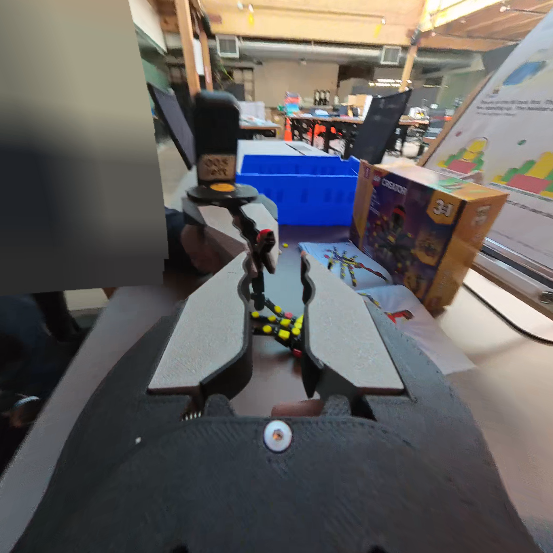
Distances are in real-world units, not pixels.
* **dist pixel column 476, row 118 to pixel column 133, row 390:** 473 mm
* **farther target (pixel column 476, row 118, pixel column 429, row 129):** pixel column 429, row 129
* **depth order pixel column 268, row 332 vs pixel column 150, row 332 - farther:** pixel column 268, row 332
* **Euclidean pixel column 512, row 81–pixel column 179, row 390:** 483 mm
